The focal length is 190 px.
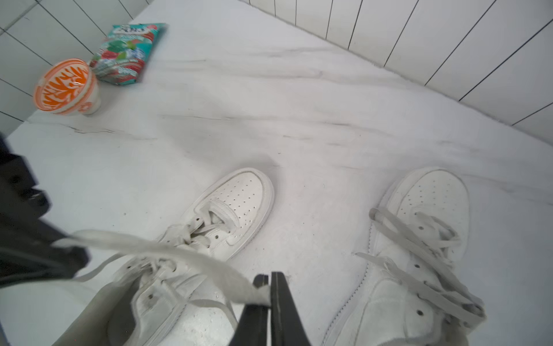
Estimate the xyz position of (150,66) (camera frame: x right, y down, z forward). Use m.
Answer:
(-0.261, -0.220, 0.427)

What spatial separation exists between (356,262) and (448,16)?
0.339m

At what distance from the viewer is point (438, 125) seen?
0.302m

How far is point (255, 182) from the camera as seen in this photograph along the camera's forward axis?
0.260 meters

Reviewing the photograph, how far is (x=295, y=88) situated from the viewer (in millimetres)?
357

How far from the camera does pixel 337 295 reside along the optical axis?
0.252 m

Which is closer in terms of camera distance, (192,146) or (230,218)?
(230,218)

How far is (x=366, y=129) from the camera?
31.5 cm

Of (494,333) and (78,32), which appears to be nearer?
(494,333)

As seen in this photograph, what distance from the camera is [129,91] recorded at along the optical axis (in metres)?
0.413

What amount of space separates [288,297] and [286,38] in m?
0.444

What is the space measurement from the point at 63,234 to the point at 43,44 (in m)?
0.574

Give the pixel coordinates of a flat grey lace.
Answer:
[179,248]

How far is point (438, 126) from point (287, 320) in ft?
1.214

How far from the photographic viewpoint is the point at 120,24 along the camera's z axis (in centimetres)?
50.9

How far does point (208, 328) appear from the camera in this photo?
0.858 ft

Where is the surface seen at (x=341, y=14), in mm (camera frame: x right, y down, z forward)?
(133, -268, 351)

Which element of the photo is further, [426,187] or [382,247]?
[426,187]
